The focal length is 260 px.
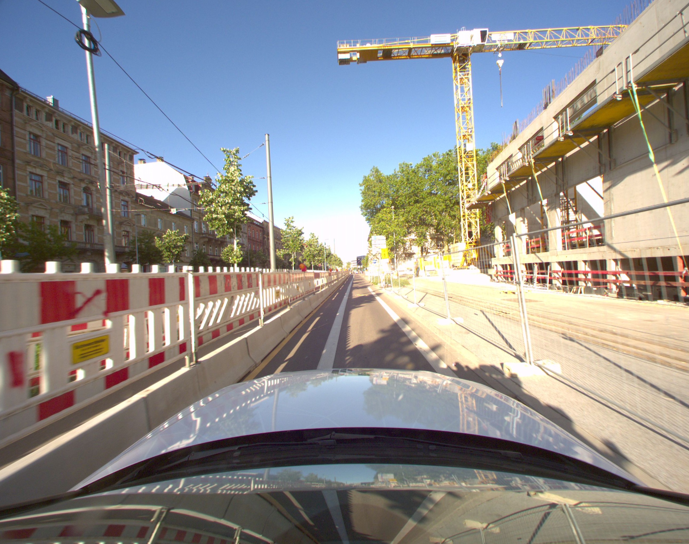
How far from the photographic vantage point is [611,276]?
12.5 meters

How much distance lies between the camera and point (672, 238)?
31.8 feet

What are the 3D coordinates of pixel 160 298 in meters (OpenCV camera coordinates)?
(-1.83, 0.27, 2.50)

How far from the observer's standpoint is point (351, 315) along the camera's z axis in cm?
921

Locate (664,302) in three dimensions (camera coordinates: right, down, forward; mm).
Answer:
(9926, 985, 8127)

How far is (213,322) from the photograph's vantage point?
3.39 metres

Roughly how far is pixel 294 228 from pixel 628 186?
19172 millimetres

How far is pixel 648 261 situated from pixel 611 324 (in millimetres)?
10995

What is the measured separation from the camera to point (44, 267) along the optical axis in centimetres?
2556

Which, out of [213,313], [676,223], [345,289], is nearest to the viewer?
[213,313]

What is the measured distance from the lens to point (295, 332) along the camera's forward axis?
22.0ft

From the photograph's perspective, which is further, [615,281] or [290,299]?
[615,281]

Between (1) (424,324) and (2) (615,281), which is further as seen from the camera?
(2) (615,281)

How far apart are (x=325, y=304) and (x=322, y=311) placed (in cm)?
246

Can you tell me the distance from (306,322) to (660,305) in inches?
414

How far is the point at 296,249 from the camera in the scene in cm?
2062

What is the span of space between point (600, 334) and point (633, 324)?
1320 millimetres

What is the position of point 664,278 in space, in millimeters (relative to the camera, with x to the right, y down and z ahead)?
(14733, 388, 12069)

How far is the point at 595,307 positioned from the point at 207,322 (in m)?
10.0

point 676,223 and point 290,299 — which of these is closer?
point 290,299

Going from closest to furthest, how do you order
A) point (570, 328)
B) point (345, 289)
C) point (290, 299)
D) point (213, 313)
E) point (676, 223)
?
1. point (213, 313)
2. point (570, 328)
3. point (290, 299)
4. point (676, 223)
5. point (345, 289)

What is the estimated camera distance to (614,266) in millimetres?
12349

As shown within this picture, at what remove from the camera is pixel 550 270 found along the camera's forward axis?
1674cm
